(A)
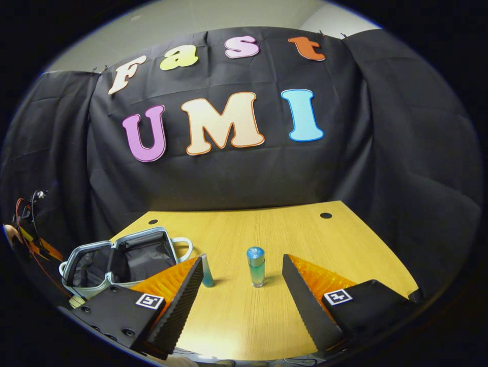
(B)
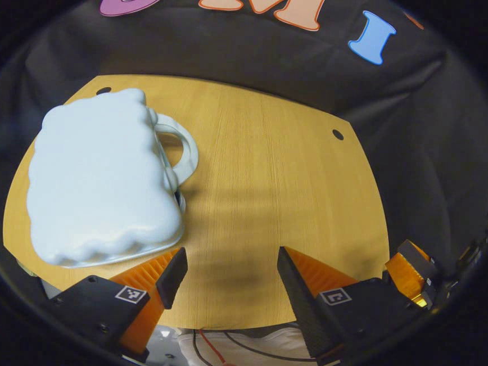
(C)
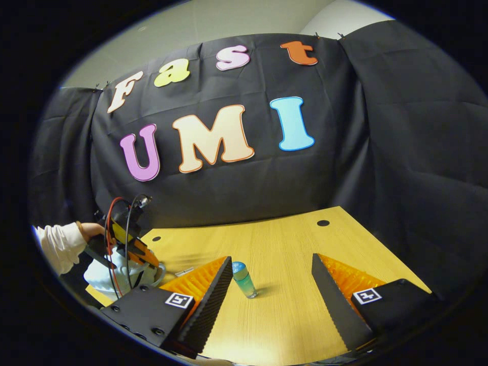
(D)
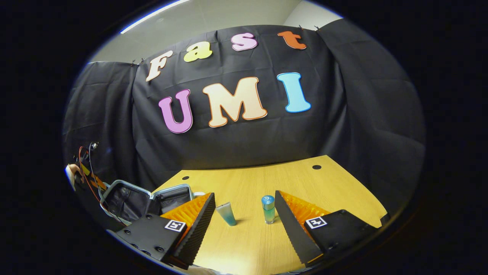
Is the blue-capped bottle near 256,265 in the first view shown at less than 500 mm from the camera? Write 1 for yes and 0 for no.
1

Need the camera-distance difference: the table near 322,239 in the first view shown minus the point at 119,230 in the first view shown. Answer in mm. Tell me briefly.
Roughly -454 mm.

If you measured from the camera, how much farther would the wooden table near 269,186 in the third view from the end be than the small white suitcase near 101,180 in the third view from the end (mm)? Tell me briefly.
Estimated 234 mm.

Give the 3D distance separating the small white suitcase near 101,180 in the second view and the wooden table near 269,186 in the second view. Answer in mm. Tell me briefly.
Estimated: 314 mm.

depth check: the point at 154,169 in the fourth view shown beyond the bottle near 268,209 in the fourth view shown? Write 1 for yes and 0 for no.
1

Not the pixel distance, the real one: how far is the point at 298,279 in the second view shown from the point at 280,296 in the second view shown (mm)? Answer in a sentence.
They're about 259 mm apart.

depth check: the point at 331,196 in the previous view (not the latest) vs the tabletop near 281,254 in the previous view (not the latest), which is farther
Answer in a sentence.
The point at 331,196 in the previous view (not the latest) is more distant.

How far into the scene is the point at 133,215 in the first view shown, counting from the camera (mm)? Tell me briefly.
Looks like 900 mm.

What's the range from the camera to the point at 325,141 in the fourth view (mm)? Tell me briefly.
720 mm or so.

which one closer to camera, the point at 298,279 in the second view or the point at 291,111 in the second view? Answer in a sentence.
That would be the point at 298,279 in the second view.

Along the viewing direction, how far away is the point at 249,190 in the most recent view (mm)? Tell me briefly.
About 566 mm from the camera.

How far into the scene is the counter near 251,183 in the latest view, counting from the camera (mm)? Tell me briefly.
Depth: 621 mm.

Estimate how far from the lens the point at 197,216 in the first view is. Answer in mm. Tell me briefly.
Depth: 806 mm.

